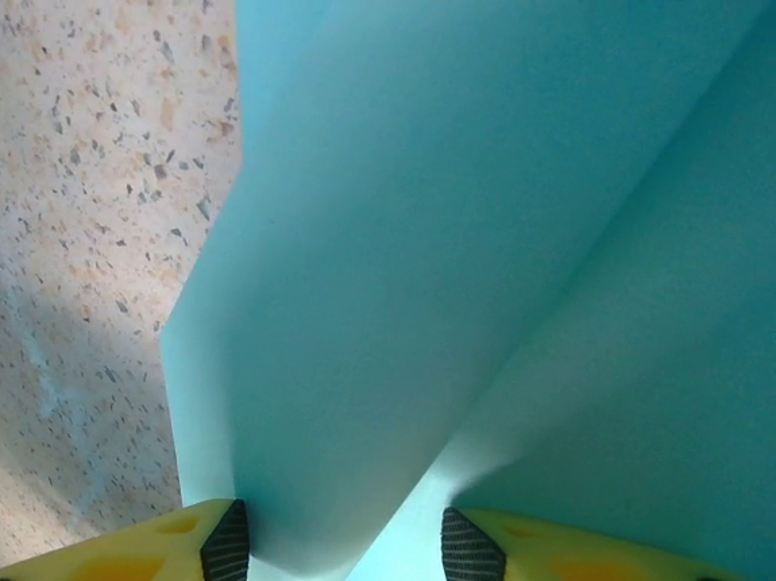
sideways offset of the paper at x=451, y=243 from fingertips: 1.2 cm to the right
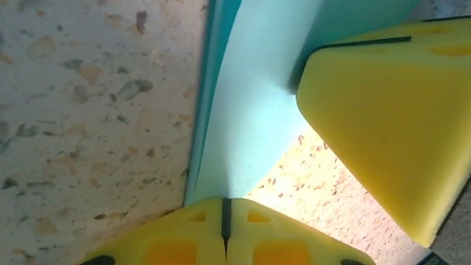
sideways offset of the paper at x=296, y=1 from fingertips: 1.4 cm to the right
